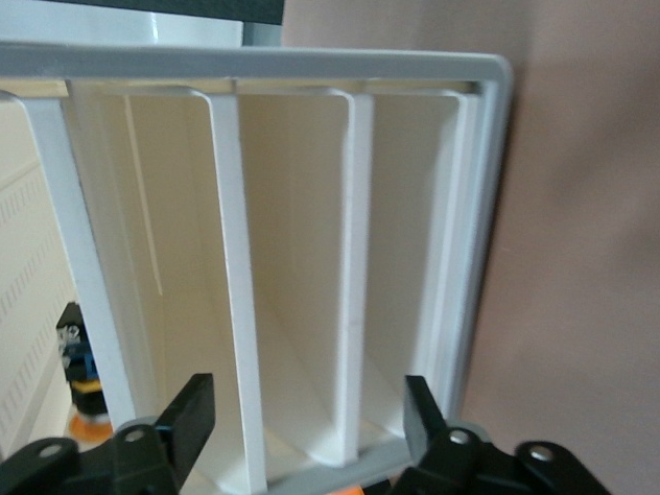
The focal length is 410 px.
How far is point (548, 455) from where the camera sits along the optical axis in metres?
0.097

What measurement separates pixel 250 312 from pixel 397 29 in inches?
10.25

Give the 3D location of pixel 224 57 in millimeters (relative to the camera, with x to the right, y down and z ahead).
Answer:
(-43, -77, 165)

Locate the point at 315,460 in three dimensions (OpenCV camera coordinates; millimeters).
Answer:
(-10, 154, 290)

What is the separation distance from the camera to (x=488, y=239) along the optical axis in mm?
260

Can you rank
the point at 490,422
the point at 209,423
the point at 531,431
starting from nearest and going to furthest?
the point at 209,423, the point at 531,431, the point at 490,422

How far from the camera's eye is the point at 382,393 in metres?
0.354

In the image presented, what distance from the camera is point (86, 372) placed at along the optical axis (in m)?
0.221

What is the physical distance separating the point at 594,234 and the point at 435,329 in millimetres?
127

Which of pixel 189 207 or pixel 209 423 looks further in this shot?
pixel 189 207

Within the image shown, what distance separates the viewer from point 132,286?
235mm

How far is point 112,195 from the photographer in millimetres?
222

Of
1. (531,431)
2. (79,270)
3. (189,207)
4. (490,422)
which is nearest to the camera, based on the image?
(79,270)

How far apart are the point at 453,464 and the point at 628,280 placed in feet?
0.454

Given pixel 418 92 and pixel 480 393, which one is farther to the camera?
pixel 480 393

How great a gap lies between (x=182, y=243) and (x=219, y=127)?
0.407 metres

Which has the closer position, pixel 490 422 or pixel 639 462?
pixel 639 462

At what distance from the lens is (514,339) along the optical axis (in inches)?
9.70

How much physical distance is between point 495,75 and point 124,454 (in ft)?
0.766

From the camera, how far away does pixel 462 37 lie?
0.860ft

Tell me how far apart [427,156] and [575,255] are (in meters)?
0.111

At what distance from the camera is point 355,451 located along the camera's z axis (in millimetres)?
289

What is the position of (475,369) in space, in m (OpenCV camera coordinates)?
(0.103, 0.086, 0.282)
